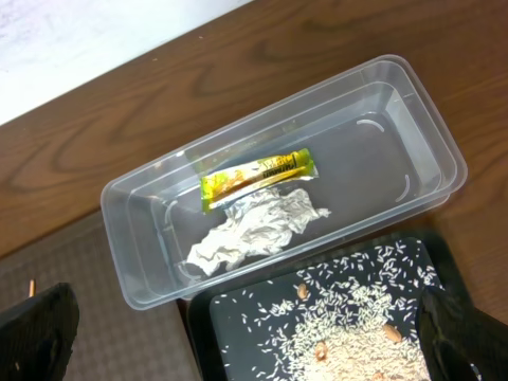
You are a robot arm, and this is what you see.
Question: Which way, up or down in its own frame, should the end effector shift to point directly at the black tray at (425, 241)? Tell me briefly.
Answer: It's down in the gripper's frame.

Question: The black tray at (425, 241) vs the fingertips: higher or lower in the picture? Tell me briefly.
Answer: In the picture, the black tray at (425, 241) appears higher than the fingertips.

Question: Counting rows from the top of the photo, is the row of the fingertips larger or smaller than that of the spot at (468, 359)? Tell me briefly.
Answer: The row number is smaller for the fingertips.

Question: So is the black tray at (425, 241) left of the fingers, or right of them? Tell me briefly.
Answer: The answer is right.

